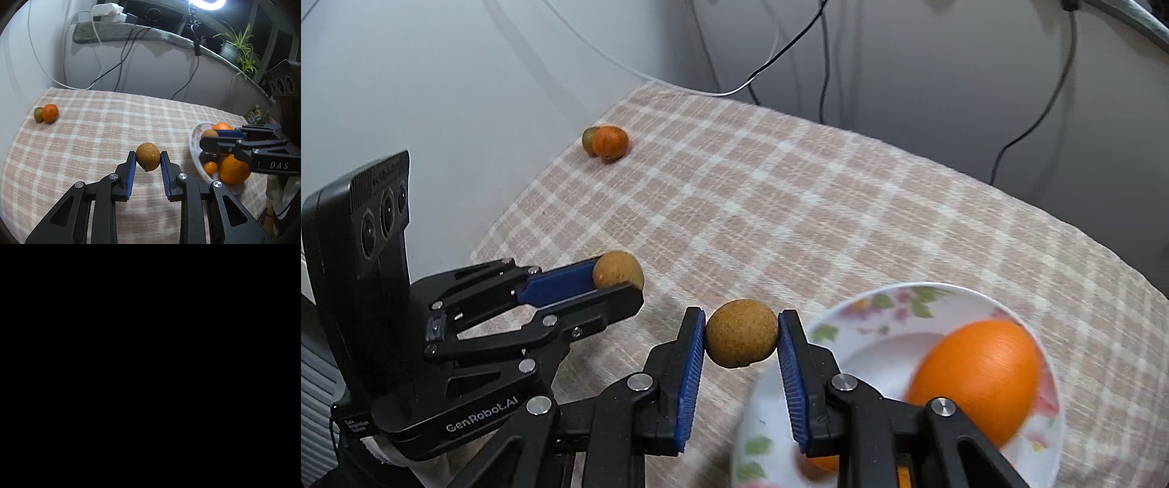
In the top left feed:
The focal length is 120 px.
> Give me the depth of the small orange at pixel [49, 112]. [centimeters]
16.2 cm.
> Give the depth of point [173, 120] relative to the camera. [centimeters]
27.6 cm.
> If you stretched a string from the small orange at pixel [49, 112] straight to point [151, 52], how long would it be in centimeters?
36.3 cm.
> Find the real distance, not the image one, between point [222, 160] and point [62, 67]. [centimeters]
58.2 cm.
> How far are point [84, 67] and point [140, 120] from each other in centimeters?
31.9 cm.
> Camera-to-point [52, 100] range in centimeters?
21.6 cm.
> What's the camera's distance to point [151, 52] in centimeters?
35.3 cm.
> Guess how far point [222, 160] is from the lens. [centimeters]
19.6 cm.
